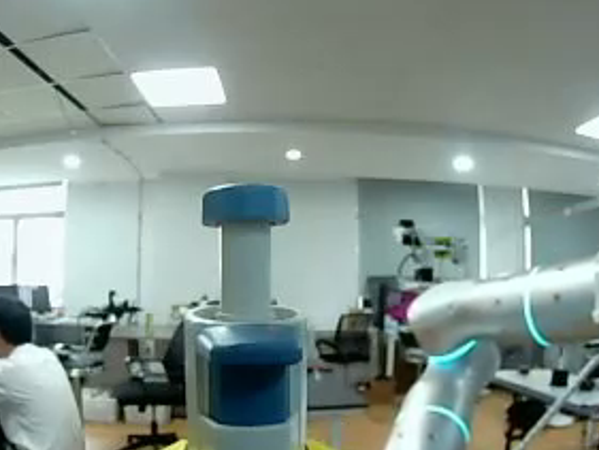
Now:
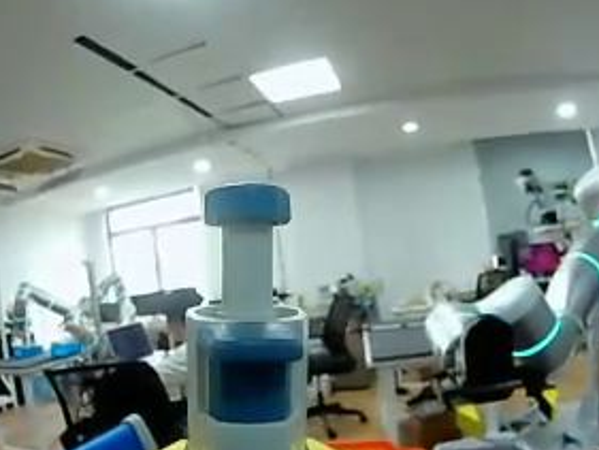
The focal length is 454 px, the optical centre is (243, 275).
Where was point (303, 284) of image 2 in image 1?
[157, 301]
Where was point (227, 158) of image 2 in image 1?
[97, 157]
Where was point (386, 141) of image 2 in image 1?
[266, 165]
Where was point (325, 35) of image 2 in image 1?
[217, 43]
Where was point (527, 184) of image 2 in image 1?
[405, 235]
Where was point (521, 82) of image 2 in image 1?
[420, 128]
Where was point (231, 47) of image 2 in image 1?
[116, 39]
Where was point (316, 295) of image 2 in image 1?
[168, 314]
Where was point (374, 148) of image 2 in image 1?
[251, 170]
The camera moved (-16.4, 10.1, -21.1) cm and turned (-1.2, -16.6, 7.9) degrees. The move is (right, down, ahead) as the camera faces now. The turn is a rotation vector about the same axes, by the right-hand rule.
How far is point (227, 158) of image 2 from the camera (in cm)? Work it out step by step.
In image 1: (97, 157)
Lens distortion: too large to triangulate
Estimated depth ≈ 498.8 cm
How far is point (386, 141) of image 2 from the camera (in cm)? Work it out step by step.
In image 1: (266, 165)
Lens distortion: too large to triangulate
Estimated depth ≈ 490.1 cm
